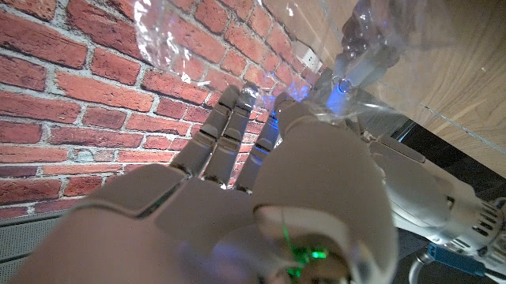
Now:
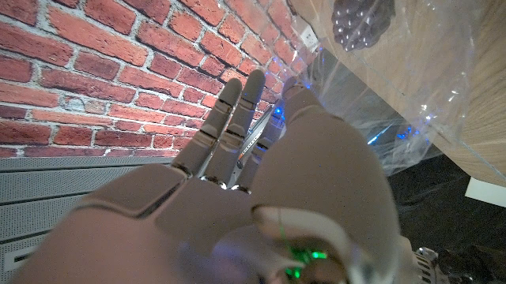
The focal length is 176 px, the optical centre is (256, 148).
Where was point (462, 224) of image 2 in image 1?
out of view
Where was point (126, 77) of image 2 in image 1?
[133, 124]
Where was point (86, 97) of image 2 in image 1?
[95, 148]
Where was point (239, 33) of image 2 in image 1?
[241, 65]
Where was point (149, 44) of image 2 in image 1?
[154, 90]
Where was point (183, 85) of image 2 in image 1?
[190, 123]
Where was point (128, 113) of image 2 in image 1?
[137, 157]
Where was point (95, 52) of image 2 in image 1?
[102, 105]
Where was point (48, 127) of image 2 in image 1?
[59, 180]
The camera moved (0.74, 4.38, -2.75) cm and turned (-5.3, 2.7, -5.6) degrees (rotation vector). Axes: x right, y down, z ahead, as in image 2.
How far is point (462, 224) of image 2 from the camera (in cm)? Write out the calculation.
In image 1: out of view, so can't triangulate
Depth by eye ≈ 105.8 cm
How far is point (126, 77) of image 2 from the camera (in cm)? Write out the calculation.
In image 1: (133, 124)
Lens distortion: small, but non-square pixels can throw off triangulation
Depth by eye ≈ 51.6 cm
